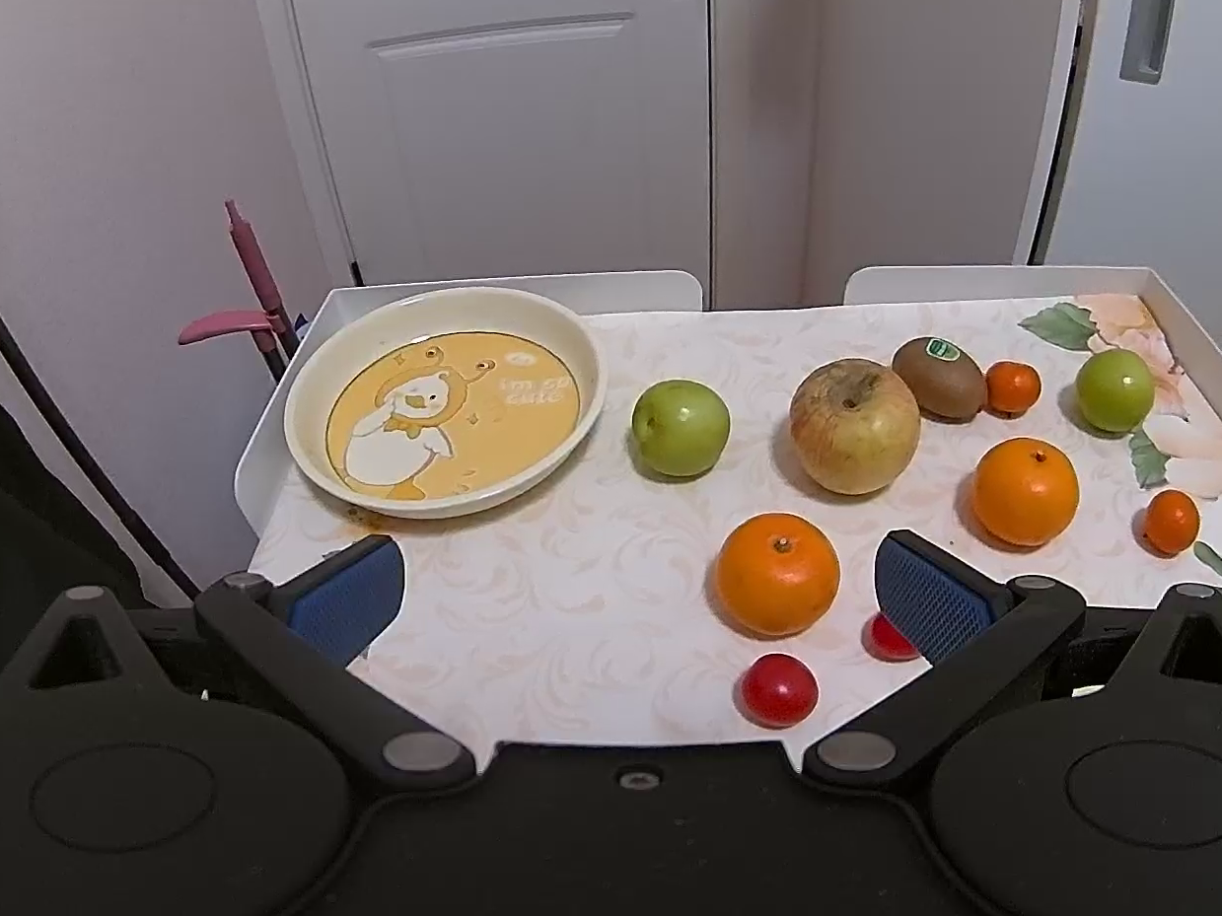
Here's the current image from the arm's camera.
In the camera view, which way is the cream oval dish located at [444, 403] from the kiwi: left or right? left
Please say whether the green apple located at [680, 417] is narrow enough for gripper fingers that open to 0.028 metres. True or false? false
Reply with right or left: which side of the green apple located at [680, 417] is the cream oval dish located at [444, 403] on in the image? left
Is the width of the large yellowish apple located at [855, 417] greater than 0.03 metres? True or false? true
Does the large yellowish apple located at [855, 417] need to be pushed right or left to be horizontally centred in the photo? left
